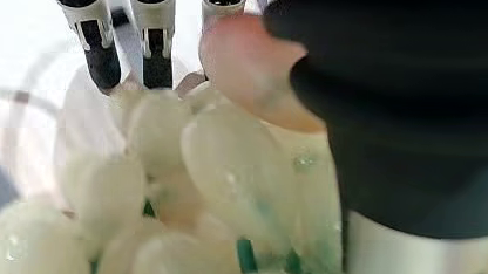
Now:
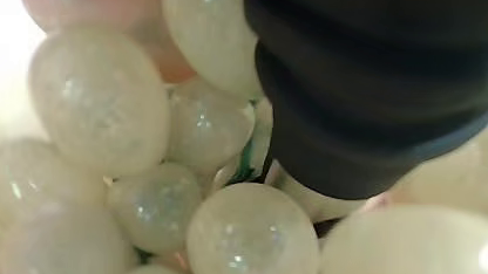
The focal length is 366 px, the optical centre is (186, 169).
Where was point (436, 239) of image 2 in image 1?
out of view
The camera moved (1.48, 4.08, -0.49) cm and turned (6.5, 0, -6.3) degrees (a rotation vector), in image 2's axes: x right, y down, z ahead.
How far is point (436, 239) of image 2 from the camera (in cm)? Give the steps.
Same point in image 1: out of view, so can't triangulate
Depth ≈ 7.6 cm
